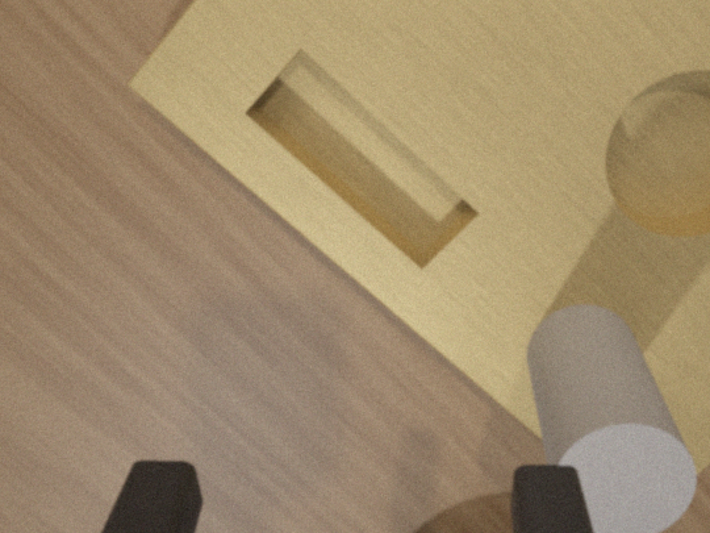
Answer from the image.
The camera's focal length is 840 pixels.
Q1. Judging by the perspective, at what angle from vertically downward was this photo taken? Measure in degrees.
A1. 23°.

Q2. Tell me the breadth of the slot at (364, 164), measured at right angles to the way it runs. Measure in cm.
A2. 2.0 cm.

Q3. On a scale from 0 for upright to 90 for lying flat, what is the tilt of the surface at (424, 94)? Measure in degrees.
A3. 90°.

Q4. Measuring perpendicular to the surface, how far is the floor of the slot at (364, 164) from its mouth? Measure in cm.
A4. 1.2 cm.

